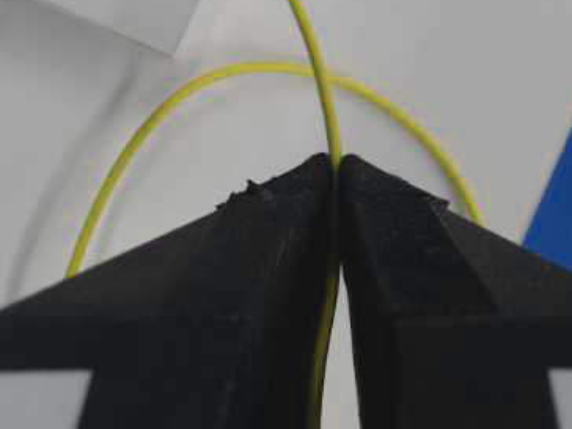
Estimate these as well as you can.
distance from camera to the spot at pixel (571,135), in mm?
The z-distance from the camera to the spot at pixel (571,135) is 228 mm.
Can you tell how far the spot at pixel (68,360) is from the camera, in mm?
In this image, the depth of the spot at pixel (68,360) is roughly 73 mm.
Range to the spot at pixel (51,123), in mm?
Relative to the camera, the spot at pixel (51,123) sits at a depth of 203 mm.
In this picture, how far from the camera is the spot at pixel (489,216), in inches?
From the lens, the spot at pixel (489,216) is about 8.8 in away.
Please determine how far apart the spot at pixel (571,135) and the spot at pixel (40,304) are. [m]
Measured point to point, the spot at pixel (571,135) and the spot at pixel (40,304) are 0.172 m apart.
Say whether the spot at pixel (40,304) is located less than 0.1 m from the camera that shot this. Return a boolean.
true
